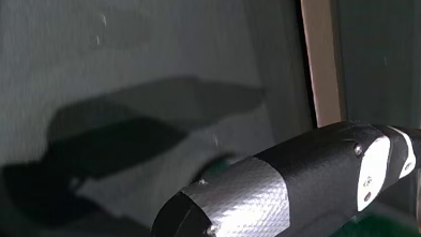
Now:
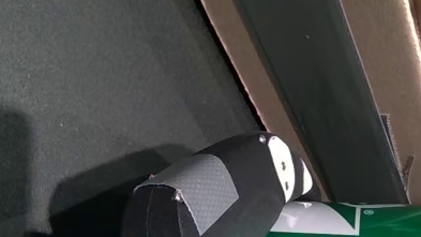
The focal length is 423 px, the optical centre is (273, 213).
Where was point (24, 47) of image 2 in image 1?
[153, 13]
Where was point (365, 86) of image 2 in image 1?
[418, 115]
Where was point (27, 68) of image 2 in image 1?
[152, 32]
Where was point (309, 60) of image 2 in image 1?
[378, 77]
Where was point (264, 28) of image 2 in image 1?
[349, 37]
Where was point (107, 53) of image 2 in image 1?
[214, 27]
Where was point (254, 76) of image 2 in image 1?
[323, 69]
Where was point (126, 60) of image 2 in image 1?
[226, 35]
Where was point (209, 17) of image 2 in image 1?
[301, 7]
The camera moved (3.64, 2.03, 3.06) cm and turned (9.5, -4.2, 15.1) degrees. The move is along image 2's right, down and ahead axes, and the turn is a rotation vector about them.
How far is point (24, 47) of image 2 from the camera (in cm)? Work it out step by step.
In image 1: (153, 13)
Lens distortion: small
Corrected for the turn = (153, 13) rotated by (-9.5, 4.2, -15.1) degrees = (156, 126)
Parallax in x = 156 - 24 = 132 px
Pixels from centre = 156 - 273 = -117 px
Depth = (focal length · move right - pixels from centre · move ahead) / parallax = (423 · 3.64 - (-117) · 3.06) / 132 = (1539.72 - (-358.02)) / 132 = 1897.74 / 132 = 14.4 cm
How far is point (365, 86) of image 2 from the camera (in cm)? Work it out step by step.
In image 1: (418, 115)
Lens distortion: small
Corrected for the turn = (418, 115) rotated by (-9.5, 4.2, -15.1) degrees = (426, 147)
Parallax in x = 426 - 365 = 61 px
Pixels from centre = 426 - 273 = 153 px
Depth = (focal length · move right - pixels from centre · move ahead) / parallax = (423 · 3.64 - 153 · 3.06) / 61 = (1539.72 - 468.18) / 61 = 1071.54 / 61 = 17.6 cm
